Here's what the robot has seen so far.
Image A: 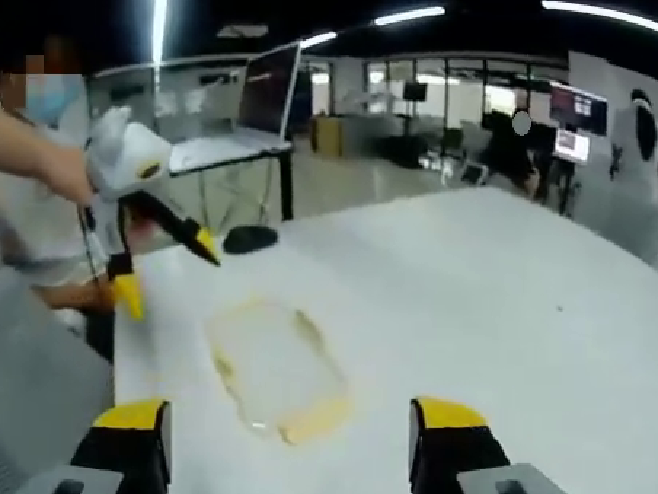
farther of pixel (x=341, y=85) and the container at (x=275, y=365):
pixel (x=341, y=85)
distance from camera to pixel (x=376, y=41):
15 feet
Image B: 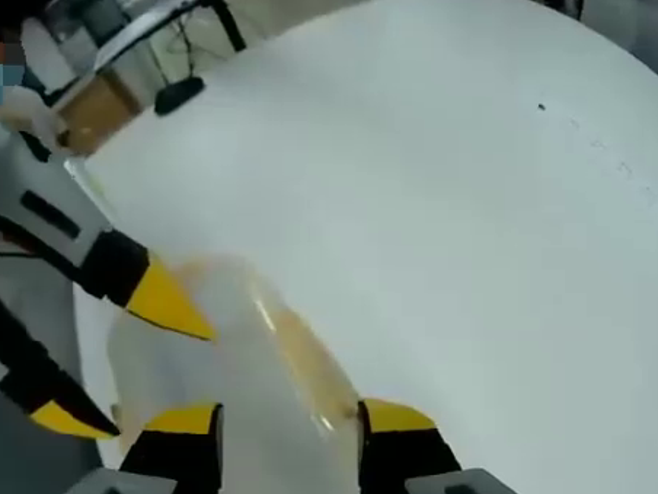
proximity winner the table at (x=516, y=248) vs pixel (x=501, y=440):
pixel (x=501, y=440)
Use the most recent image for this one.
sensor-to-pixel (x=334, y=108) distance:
1 foot
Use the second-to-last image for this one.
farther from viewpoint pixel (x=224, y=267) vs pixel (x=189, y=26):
pixel (x=189, y=26)
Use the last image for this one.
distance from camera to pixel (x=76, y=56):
7 feet
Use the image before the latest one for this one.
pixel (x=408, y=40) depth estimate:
14 feet
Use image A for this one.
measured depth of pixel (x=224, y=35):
13 feet
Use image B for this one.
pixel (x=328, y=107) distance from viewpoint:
1 foot
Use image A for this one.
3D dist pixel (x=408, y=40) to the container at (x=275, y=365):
18 feet
